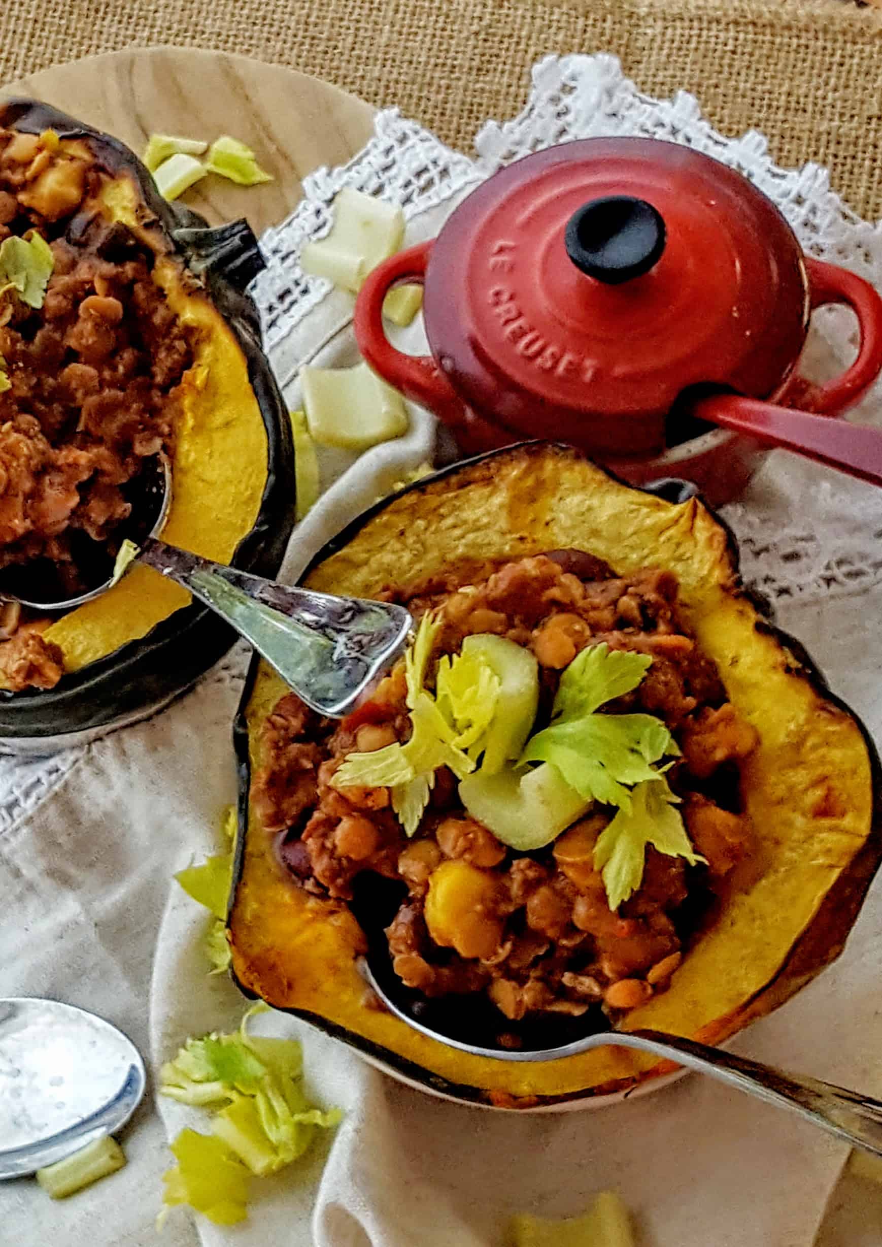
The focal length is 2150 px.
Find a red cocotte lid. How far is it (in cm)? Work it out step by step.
Position in the image: (612, 292)
Endpoints: (425, 315), (803, 266)
Apparent size = √((803 - 425)² + (315 - 266)²) = 381 px
Actual size ≈ 9.8 cm
Depth = focal length · actual size / apparent size = 2150 · 9.8 / 381 = 55.3 cm
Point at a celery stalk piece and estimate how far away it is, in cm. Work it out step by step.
Position in the image: (523, 805)
Endpoints: (460, 796), (587, 812)
Apparent size = √((587 - 460)² + (812 - 796)²) = 128 px
Actual size ≈ 2.8 cm
Depth = focal length · actual size / apparent size = 2150 · 2.8 / 128 = 47.0 cm
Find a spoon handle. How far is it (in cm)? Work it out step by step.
Position in the image: (296, 625)
Endpoints: (141, 553), (382, 667)
Apparent size = √((382 - 141)² + (667 - 553)²) = 267 px
Actual size ≈ 6.2 cm
Depth = focal length · actual size / apparent size = 2150 · 6.2 / 267 = 49.9 cm
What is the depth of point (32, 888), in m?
0.597
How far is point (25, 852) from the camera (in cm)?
59.5
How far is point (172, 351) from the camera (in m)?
0.546
